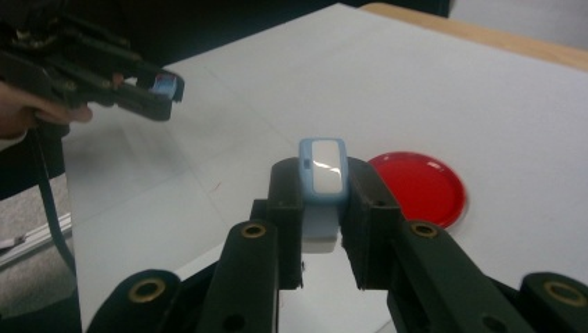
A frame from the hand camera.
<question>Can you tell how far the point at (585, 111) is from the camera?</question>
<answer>~27.3 cm</answer>
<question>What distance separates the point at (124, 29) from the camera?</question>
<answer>~96.7 cm</answer>
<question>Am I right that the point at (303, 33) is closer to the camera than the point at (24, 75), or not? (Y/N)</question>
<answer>N</answer>
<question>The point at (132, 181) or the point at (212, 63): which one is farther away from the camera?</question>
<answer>the point at (212, 63)</answer>
